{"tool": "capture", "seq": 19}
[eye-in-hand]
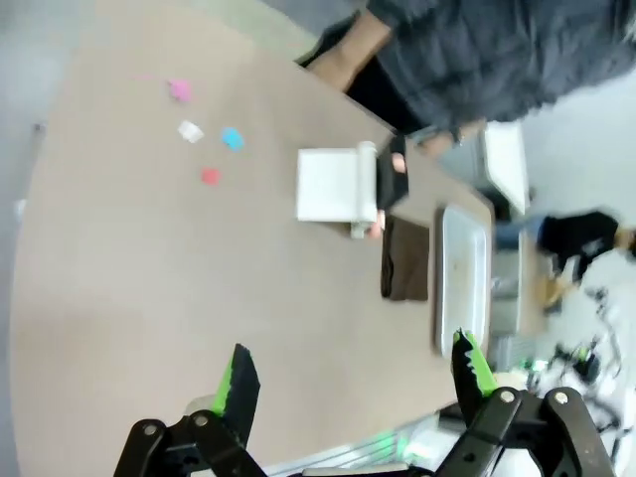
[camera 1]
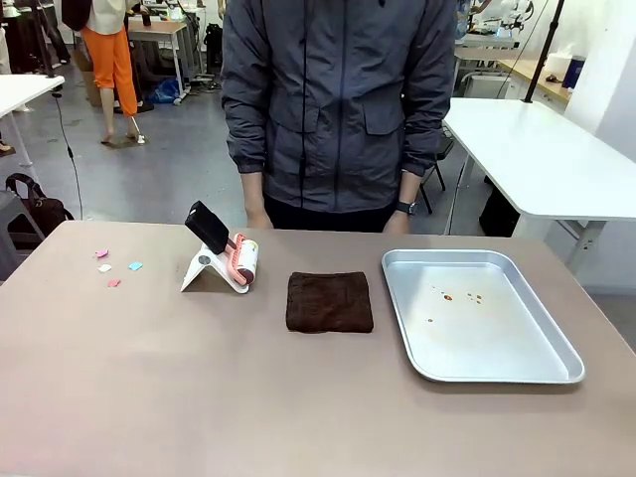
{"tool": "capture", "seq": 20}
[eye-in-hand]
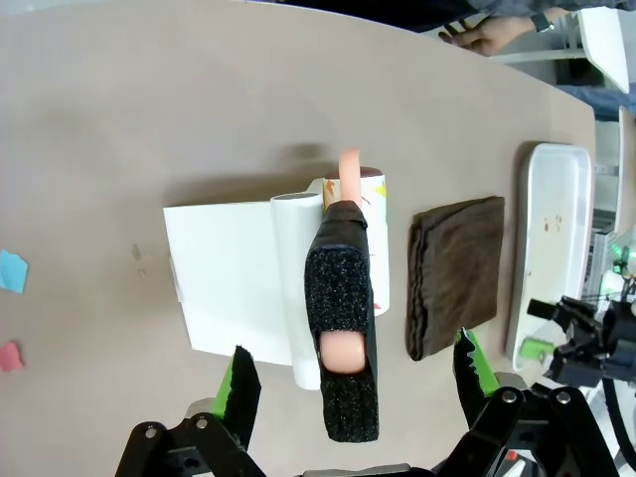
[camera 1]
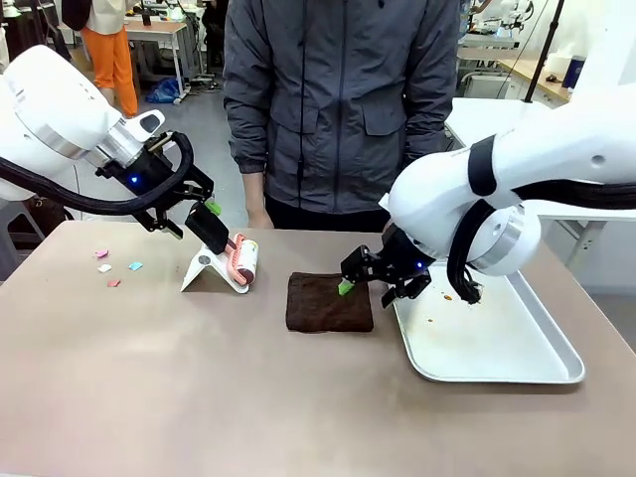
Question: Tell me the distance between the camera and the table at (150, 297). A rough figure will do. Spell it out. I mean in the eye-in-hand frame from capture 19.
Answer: Thirty-five centimetres.

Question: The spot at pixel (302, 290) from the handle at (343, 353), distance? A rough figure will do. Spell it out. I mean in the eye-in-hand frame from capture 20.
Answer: Six centimetres.

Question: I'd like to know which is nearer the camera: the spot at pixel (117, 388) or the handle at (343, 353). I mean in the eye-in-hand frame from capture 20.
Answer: The handle at (343, 353).

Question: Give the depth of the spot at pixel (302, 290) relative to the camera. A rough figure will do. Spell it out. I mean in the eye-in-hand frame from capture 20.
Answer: Eighteen centimetres.

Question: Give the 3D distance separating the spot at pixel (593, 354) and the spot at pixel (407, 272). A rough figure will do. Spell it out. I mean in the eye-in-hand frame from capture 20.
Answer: Twenty-three centimetres.

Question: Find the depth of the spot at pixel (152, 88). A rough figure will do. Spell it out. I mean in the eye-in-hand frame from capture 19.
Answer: Thirty-five centimetres.

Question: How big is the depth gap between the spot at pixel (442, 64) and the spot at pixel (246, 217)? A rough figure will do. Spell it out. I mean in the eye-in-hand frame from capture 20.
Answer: Thirteen centimetres.

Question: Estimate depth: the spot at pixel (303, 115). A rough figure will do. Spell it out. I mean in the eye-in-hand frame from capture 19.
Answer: Fifty-two centimetres.

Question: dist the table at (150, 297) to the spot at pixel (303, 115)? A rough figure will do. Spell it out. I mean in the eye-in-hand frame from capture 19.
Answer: Thirty-five centimetres.

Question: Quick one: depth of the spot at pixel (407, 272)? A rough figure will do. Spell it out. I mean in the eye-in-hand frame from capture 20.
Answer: Thirty-five centimetres.

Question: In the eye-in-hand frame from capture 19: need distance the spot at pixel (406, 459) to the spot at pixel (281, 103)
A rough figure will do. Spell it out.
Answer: Ninety-seven centimetres.

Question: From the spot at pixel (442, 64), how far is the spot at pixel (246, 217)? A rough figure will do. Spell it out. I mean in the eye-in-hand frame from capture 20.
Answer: Twenty-eight centimetres.

